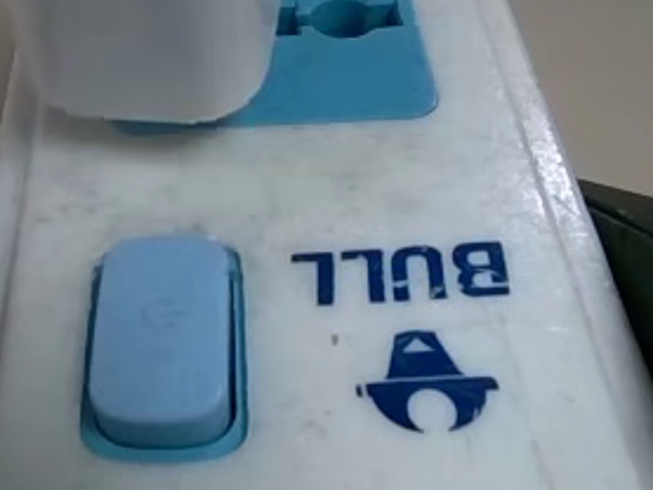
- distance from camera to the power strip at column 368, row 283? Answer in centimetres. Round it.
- 8 centimetres.
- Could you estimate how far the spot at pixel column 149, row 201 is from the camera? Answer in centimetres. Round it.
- 8 centimetres.
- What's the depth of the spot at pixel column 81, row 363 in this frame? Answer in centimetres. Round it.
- 7 centimetres.
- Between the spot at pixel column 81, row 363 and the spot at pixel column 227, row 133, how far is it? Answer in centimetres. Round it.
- 3 centimetres.
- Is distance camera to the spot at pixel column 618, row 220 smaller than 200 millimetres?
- Yep.
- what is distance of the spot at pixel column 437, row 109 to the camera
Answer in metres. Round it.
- 0.09 metres.
